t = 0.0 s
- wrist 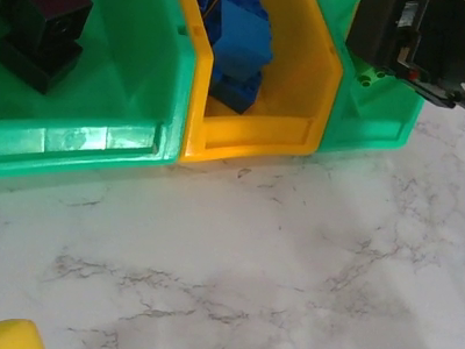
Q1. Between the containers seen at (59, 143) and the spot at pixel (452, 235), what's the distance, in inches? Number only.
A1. 15.8

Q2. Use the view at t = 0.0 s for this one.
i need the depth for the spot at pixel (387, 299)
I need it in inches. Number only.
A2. 14.7

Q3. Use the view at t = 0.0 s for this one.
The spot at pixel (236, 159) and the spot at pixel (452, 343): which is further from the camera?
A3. spot at pixel (452, 343)

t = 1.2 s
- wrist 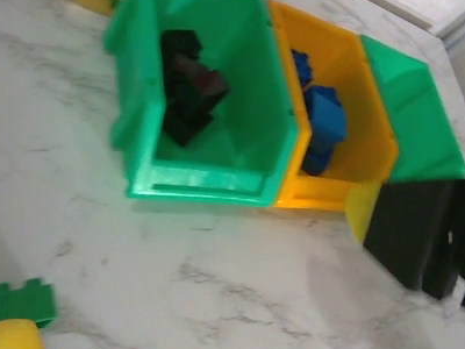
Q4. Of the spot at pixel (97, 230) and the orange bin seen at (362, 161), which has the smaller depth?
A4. spot at pixel (97, 230)

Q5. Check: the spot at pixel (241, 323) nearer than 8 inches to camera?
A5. no

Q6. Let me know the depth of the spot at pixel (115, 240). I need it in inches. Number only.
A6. 12.4

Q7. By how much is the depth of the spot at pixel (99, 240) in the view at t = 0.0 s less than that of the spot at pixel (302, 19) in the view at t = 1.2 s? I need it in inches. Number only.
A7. 6.1

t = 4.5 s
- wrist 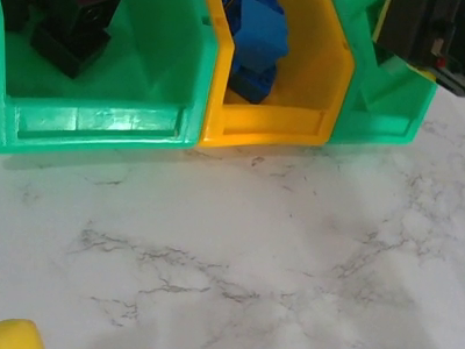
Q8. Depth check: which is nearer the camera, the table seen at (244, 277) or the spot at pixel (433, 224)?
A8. table seen at (244, 277)

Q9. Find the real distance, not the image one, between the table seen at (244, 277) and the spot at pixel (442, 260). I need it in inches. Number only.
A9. 9.6

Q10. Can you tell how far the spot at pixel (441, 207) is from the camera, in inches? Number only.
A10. 18.8

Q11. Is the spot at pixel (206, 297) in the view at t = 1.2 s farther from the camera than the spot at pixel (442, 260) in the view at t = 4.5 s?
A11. no

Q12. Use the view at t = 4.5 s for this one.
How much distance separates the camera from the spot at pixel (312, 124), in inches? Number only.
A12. 13.7

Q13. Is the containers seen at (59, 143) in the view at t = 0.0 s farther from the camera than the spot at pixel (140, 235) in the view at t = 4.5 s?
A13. no

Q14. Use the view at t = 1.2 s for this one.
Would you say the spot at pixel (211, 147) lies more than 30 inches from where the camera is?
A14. no

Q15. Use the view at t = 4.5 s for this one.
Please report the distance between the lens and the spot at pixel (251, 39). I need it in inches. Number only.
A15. 12.3

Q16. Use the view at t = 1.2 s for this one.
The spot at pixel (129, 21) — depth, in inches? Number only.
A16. 13.9

